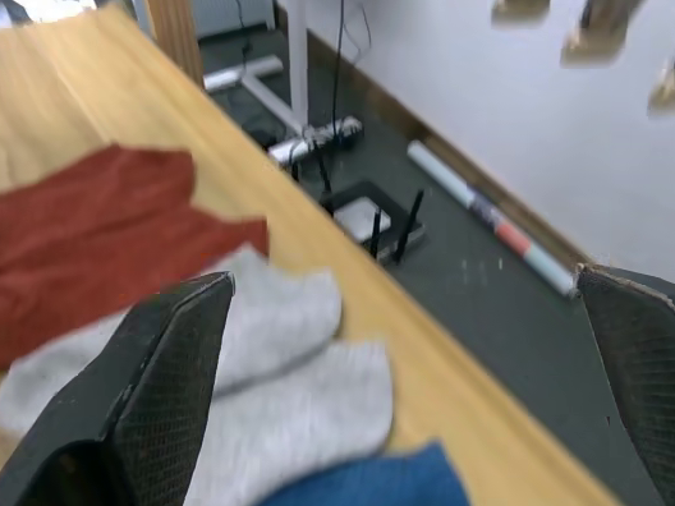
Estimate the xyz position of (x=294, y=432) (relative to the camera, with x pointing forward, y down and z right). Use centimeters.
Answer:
(27.0, 9.5, -2.2)

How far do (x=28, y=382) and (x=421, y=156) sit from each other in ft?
3.83

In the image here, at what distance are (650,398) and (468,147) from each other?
1.24 meters

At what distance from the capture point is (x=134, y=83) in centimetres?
50.9

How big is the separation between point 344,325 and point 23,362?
7.22 inches

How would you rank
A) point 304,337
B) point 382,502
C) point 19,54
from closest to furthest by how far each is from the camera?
point 382,502, point 304,337, point 19,54

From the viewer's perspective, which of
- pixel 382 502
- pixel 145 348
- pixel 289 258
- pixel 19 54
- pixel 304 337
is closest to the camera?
pixel 145 348

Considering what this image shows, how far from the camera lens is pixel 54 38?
1.858 ft

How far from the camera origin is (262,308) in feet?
1.04

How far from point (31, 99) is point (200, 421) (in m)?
0.51

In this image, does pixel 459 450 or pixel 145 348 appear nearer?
pixel 145 348

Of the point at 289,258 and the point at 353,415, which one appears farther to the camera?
the point at 289,258

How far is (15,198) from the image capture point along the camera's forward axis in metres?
0.39

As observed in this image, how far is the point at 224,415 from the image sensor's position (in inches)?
10.85

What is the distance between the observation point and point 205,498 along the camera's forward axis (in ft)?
0.81

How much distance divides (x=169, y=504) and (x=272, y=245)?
0.29 metres

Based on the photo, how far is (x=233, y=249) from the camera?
0.36 meters

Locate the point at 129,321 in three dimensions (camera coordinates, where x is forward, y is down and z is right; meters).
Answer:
(0.079, 0.010, -0.032)

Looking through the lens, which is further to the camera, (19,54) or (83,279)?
(19,54)

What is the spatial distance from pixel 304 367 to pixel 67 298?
0.514ft

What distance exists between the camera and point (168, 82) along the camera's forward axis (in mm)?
511

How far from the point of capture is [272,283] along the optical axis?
334mm

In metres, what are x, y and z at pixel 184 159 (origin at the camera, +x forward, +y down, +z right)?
(0.421, -0.078, -0.127)
